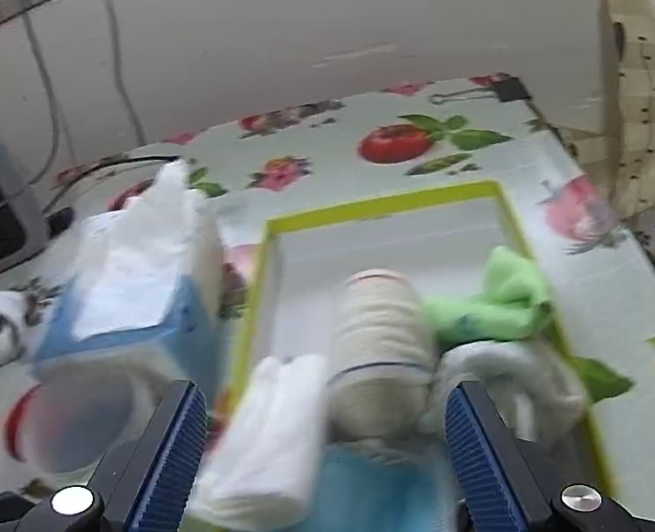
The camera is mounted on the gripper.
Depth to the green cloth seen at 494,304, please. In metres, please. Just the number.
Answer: 0.24
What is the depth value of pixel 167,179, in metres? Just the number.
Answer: 0.32
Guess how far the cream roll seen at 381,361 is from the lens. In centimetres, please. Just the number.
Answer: 22
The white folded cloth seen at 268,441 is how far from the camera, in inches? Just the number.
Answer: 8
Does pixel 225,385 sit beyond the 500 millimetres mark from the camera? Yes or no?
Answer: no
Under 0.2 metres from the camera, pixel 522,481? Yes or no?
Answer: yes
